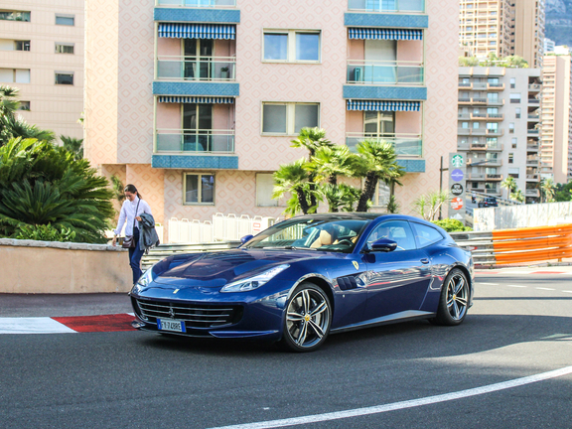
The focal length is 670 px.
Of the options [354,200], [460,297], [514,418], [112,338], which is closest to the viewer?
[514,418]

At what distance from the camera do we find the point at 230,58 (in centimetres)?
3124

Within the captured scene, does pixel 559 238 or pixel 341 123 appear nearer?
pixel 559 238

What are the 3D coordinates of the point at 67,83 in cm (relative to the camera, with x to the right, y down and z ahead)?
(-1856, -1107, 5729)

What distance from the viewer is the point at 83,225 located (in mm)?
13319

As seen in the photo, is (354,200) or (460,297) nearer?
(460,297)

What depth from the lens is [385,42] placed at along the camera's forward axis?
32.1 metres

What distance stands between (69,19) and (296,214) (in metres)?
44.3

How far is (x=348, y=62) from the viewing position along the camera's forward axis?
3143cm

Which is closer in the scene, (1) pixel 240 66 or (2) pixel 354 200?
(2) pixel 354 200

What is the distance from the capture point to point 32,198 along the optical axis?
12.9 metres

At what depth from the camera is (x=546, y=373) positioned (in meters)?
5.78

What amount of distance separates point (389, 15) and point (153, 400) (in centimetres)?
2917

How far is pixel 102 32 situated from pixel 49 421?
29840mm

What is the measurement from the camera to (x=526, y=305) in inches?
424

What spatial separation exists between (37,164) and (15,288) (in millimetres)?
3729

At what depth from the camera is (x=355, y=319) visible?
6921 mm

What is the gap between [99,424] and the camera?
4028mm

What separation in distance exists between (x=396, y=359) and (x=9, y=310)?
5405mm

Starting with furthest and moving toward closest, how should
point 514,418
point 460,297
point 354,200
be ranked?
point 354,200 → point 460,297 → point 514,418

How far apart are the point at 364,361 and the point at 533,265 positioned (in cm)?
1627

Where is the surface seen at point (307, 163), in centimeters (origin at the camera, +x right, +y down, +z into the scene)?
(66, -157, 2073)

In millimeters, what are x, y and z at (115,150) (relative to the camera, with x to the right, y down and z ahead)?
(-7855, -2954, 31168)
